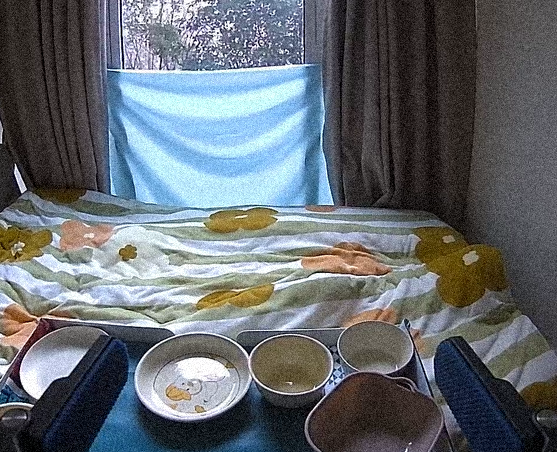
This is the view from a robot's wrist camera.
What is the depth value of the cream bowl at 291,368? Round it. It's 51 cm away.
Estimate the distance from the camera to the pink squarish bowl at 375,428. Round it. The depth is 42 cm.
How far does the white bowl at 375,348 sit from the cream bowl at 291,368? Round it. Looks like 14 cm.
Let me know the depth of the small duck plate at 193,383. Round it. It's roughly 47 cm from the lens.
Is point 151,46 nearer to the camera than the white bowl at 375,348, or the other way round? The white bowl at 375,348 is closer to the camera.
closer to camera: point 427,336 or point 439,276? Point 427,336 is the nearer one.
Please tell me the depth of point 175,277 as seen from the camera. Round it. About 105 cm from the camera.
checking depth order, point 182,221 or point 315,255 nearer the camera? Point 315,255 is closer.
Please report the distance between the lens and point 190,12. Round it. 152 cm from the camera.
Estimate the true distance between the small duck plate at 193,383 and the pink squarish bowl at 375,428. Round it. They're about 26 cm apart.
